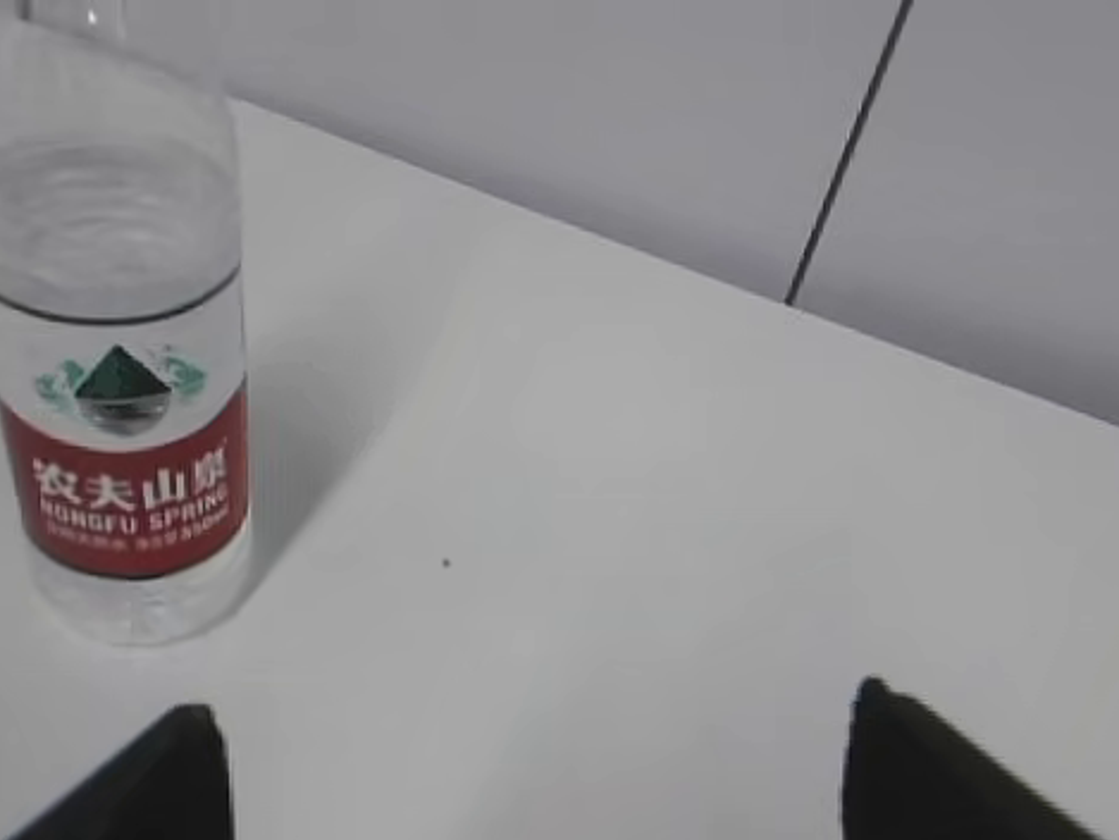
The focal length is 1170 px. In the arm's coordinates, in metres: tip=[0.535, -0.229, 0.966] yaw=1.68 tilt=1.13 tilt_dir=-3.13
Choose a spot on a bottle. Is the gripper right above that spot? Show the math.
Bottle: pixel (120, 359)
Going straight down, the gripper lands: below the picture
Error right in the picture ~ -0.075 m
Error up in the picture ~ 0.141 m
Picture right, in the arm's axes = (cos(yaw), sin(yaw)) = (cos(1.68), sin(1.68)) = (-0.109, 0.994)
Picture up, in the arm's axes = (-sin(yaw), cos(yaw)) = (-0.994, -0.109)
Move = error right * picture right + error up * picture up = -0.075 * (-0.109, 0.994) + 0.141 * (-0.994, -0.109) = (-0.132, -0.090) m
New position = tip + move = (0.535, -0.229) + (-0.132, -0.090) = (0.403, -0.319) m
Length of the move = sqrt((-0.132)**2 + (-0.090)**2) = 0.160 m
Lined up (within 0.02 m)? 0.160 >= 0.02, so no
